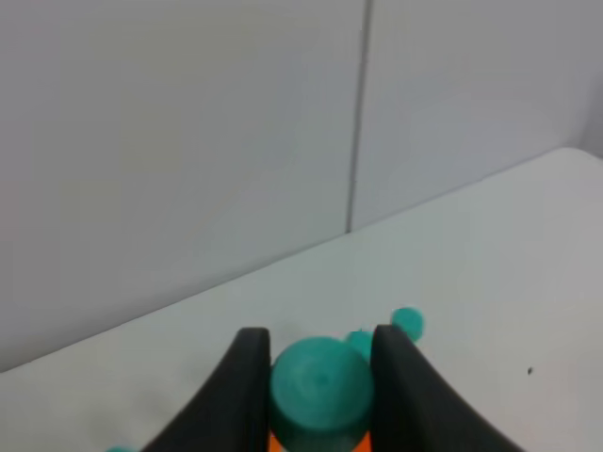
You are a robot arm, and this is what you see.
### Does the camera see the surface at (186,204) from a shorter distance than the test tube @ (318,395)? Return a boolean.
False

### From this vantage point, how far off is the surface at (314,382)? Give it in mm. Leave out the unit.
109

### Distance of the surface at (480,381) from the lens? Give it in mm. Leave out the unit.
481

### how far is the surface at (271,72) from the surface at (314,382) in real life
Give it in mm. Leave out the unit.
383

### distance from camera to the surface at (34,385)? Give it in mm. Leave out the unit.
477

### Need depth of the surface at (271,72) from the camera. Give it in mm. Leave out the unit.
458

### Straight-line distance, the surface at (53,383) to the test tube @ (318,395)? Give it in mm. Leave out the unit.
442

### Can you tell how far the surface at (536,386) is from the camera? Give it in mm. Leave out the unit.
476

